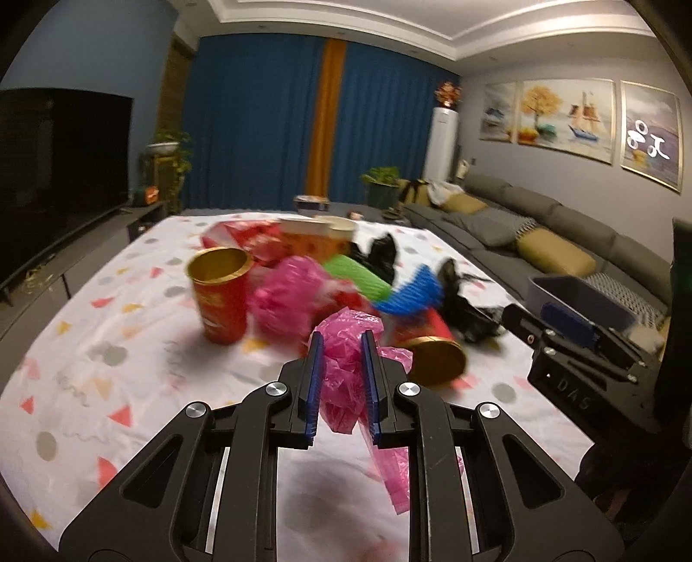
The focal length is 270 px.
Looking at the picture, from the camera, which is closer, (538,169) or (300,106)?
(538,169)

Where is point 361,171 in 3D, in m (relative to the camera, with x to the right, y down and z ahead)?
(0.234, -1.356, 3.283)

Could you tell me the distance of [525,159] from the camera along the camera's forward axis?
204.0cm

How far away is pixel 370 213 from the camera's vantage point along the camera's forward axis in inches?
58.81

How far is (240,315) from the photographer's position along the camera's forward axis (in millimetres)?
251

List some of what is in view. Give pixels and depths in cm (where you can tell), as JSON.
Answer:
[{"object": "counter", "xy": [108, 381]}, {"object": "pink plastic bag", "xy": [346, 372], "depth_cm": 10.9}]

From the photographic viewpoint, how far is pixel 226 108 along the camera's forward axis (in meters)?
2.561

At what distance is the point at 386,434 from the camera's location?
2.41 inches

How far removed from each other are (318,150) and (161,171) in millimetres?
1924

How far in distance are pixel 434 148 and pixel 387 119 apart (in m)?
0.735

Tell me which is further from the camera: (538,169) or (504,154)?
(504,154)

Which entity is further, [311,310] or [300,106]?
[300,106]

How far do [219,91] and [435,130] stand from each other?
9.358 feet

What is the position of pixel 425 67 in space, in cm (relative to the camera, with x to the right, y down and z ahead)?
(115.1, -292.4, 271.9)

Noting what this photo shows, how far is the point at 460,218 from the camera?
206.5 centimetres

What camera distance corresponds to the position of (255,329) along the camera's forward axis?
0.284 meters

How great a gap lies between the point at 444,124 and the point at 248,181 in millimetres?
2660

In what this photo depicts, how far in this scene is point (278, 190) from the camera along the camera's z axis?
317.4cm
